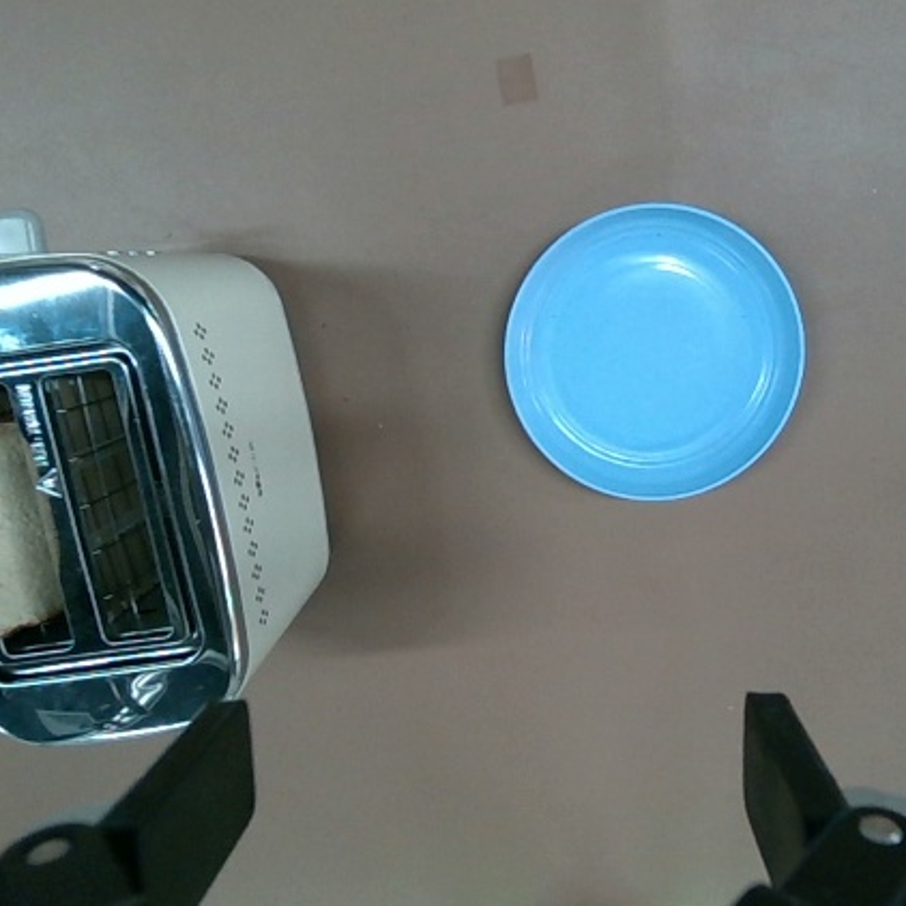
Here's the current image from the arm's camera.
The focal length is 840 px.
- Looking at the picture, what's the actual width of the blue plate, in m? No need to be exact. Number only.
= 0.20
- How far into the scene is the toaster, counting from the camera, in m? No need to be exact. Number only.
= 0.42
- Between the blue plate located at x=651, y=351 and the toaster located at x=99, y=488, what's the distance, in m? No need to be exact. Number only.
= 0.34
